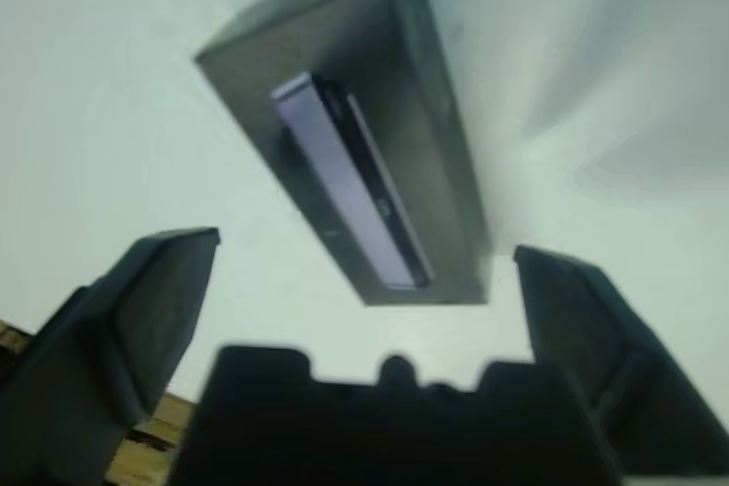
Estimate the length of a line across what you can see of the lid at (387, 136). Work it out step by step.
True size ≈ 6.2 cm
Edges: (270, 169), (461, 116)
Size in pixels = √((461 - 270)² + (169 - 116)²) = 198 px
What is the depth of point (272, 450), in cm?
4.6
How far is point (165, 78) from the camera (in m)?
0.15
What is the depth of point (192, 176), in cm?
18.6
